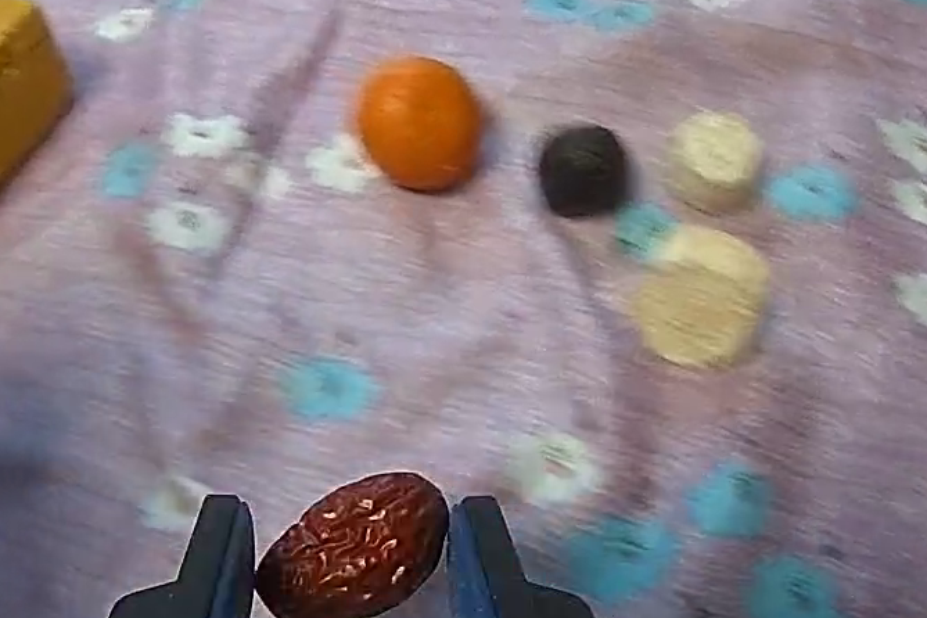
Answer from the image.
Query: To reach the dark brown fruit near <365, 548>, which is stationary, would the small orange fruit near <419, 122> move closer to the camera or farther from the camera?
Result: Closer
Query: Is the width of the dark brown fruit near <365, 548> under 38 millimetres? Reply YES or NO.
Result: YES
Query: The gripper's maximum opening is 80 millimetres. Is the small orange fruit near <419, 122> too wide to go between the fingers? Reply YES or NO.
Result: NO
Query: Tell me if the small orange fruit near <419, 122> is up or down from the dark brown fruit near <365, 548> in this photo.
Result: Up
